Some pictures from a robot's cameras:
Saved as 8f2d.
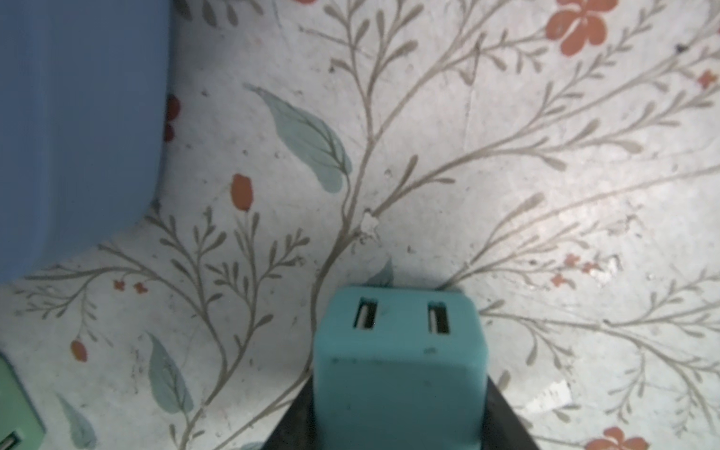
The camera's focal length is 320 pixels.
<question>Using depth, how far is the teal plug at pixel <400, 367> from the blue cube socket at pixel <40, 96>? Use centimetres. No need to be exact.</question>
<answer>8</answer>
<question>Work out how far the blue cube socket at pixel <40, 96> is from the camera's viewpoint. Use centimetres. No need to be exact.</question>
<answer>6</answer>
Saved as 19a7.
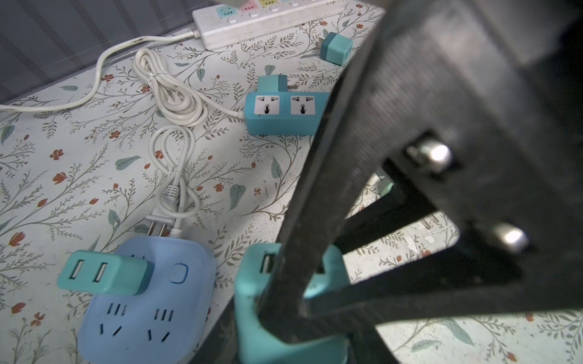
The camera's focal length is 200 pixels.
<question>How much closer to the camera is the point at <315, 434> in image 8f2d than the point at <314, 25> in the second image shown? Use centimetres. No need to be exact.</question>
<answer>34</answer>
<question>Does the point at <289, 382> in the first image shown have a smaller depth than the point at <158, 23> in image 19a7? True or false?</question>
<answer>true</answer>
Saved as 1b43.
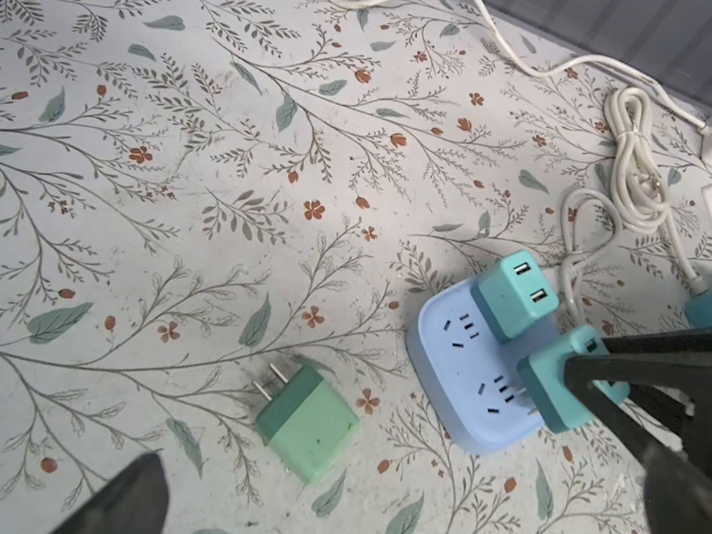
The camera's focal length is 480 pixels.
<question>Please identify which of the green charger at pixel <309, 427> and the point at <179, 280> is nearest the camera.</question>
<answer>green charger at pixel <309, 427></answer>
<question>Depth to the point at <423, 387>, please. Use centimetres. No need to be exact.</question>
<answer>32</answer>
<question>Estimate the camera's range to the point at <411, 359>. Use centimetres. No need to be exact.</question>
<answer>33</answer>
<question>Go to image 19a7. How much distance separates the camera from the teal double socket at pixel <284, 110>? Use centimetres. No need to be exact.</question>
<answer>28</answer>
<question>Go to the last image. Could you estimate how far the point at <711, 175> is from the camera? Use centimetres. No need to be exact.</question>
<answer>49</answer>
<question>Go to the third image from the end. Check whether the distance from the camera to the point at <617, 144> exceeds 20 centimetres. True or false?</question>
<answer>false</answer>
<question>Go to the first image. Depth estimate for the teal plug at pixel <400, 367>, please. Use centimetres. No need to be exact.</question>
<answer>7</answer>
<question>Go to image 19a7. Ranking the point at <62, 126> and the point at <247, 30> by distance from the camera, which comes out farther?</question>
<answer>point at <247, 30></answer>
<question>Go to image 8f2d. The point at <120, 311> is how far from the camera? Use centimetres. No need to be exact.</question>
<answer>11</answer>
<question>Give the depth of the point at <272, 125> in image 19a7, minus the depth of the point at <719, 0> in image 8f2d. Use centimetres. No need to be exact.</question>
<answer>23</answer>
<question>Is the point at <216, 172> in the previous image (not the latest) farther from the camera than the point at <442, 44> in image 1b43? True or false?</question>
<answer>false</answer>
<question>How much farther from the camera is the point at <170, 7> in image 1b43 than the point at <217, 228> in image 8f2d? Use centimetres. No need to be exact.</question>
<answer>33</answer>
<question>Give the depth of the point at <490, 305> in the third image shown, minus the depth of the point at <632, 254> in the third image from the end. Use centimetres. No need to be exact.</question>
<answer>24</answer>
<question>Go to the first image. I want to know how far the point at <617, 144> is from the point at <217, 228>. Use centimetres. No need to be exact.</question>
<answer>11</answer>
